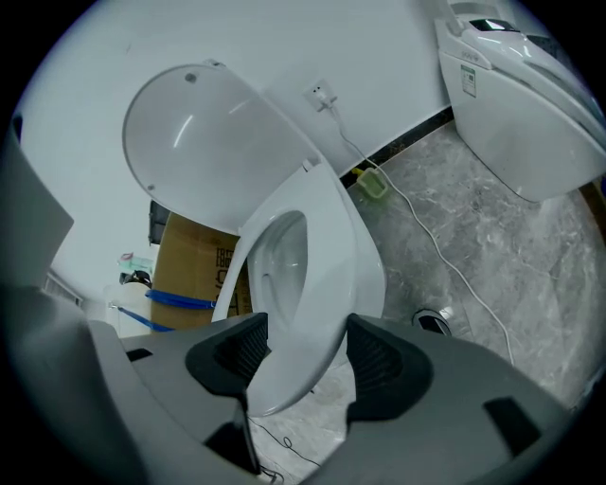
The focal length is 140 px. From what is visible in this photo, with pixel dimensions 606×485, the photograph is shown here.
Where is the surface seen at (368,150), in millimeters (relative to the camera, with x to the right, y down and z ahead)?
(300, -443, 568)

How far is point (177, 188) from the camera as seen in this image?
0.278m

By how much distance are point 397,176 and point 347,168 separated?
24.5 centimetres

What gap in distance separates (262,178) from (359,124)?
0.476 m

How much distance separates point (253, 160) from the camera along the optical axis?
28.0 centimetres

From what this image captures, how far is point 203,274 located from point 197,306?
0.117m

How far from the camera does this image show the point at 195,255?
42.1 centimetres

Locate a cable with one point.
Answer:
(433, 237)

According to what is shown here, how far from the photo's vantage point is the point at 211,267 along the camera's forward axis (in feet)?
1.469

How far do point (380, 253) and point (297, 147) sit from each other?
20.52 inches

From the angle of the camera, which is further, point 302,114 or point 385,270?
point 385,270

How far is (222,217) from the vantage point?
0.394m

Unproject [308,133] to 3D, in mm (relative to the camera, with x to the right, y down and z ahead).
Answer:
(13, -423, 463)

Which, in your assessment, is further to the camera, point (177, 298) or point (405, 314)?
point (405, 314)

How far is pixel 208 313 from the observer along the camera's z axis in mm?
367

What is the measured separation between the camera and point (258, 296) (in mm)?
376

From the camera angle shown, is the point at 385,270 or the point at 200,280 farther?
the point at 385,270

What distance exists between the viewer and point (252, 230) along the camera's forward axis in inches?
15.67
